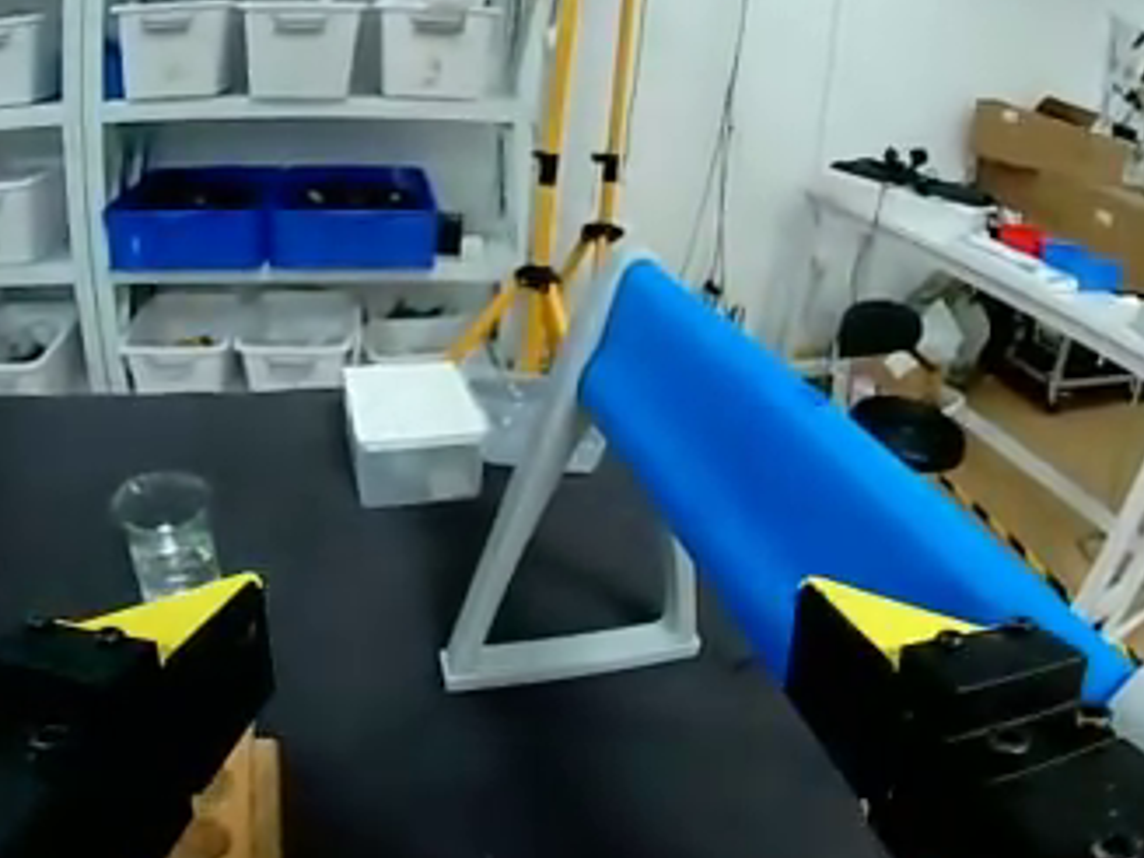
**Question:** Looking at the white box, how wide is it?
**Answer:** Around 0.107 m, I'd say.

